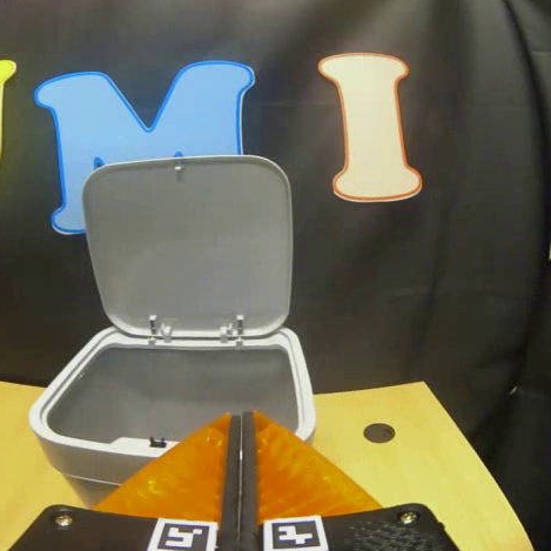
Teleop here, how wide is the lid near (185,215) so I can set the jaws?
About 19.7 cm

Looking at this photo, what's the depth of the lid near (185,215)?
About 34.2 cm

